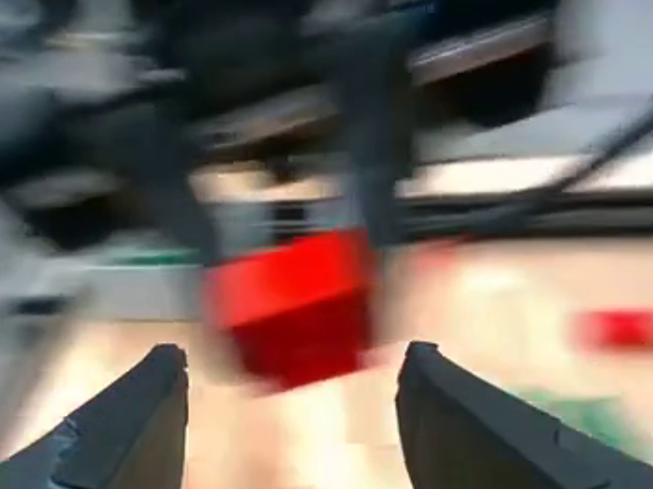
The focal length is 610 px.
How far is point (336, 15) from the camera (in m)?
0.171
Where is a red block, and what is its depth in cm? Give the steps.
Position in the image: (290, 295)
Edges: (231, 331), (368, 295)
Apparent span = sqrt((368 - 231)^2 + (331 - 295)^2) = 142 px
Real span ≈ 3.2 cm
Depth = focal length * real span / apparent span = 610 * 3.2 / 142 = 13.7 cm
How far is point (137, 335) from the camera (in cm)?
65.4
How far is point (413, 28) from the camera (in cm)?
16.4
